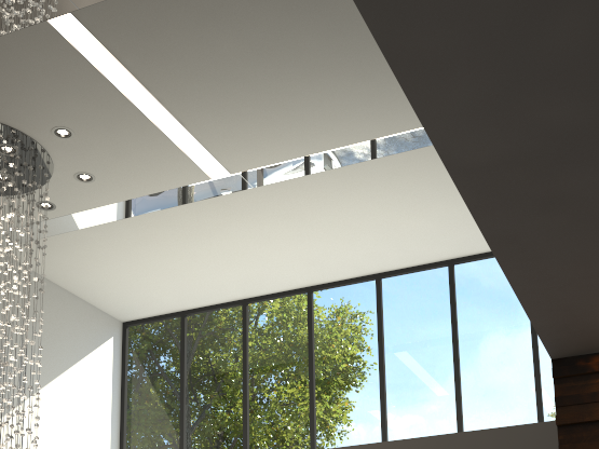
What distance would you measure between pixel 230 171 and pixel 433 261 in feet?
9.44

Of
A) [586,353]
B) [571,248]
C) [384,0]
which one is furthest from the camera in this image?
[586,353]

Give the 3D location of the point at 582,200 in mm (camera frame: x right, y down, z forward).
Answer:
(890, -75, 3013)

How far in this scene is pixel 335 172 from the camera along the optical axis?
356 inches

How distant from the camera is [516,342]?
995 cm

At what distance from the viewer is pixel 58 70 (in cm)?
774

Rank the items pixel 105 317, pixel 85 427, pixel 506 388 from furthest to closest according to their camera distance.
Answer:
pixel 105 317 > pixel 85 427 > pixel 506 388

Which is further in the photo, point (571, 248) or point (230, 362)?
point (230, 362)

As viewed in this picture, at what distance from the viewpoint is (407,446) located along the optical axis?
296 inches

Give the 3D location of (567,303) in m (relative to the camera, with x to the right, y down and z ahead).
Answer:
(1.08, 0.31, 3.75)

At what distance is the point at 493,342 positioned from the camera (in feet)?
33.0

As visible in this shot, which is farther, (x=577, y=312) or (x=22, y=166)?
(x=22, y=166)

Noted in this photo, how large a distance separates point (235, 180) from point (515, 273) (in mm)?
5871

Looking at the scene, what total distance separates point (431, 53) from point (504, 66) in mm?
193

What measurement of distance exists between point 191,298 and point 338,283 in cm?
184

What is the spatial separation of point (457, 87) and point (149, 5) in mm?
4956

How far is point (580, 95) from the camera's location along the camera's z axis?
2537mm

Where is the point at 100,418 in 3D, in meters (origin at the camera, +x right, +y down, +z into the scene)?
(-2.44, 2.32, 11.29)

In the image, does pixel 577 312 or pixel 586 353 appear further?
pixel 586 353

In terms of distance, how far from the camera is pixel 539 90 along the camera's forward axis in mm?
2517

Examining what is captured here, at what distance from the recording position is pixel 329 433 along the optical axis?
10.4 metres

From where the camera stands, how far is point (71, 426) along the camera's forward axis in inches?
423

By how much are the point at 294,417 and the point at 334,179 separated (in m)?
3.03
